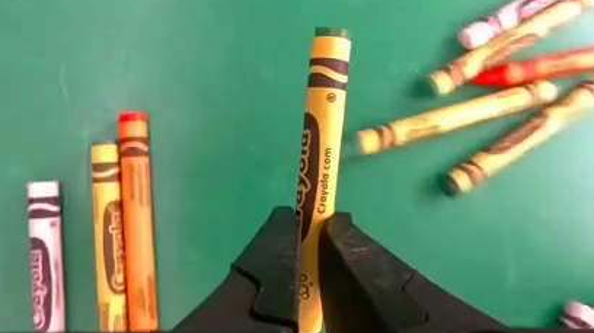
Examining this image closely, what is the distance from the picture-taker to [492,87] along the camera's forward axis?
7.08 inches

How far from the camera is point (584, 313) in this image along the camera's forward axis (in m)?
0.178

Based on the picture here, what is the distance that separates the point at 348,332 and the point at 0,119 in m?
0.127

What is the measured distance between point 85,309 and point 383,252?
107mm

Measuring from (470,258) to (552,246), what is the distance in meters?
0.034

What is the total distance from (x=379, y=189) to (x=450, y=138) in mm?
34

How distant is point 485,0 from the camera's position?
0.182m

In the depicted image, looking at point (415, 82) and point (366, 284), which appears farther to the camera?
point (415, 82)

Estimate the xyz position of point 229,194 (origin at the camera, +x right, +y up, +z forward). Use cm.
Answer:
(-2.3, -0.9, 15.8)

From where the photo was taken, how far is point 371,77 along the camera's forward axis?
0.561ft

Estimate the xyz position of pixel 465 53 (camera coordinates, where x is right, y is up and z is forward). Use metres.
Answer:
(0.063, 0.043, 0.179)

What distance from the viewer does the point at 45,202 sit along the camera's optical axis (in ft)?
0.459

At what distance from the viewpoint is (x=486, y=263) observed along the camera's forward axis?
178 mm

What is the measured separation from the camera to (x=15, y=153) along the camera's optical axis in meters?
0.144

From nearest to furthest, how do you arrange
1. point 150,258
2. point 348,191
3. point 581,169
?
point 150,258 < point 348,191 < point 581,169

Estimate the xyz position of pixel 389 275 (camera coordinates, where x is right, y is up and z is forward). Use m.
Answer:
(0.014, -0.017, 0.075)

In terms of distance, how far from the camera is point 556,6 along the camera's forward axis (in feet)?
0.593

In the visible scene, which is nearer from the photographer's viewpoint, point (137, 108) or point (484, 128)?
point (137, 108)

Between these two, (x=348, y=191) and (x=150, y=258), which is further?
(x=348, y=191)

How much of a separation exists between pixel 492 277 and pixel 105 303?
0.135 meters

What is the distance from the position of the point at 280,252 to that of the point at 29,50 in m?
0.116

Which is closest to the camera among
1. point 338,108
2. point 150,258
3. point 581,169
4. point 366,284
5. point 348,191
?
point 366,284

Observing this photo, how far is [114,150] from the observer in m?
0.145
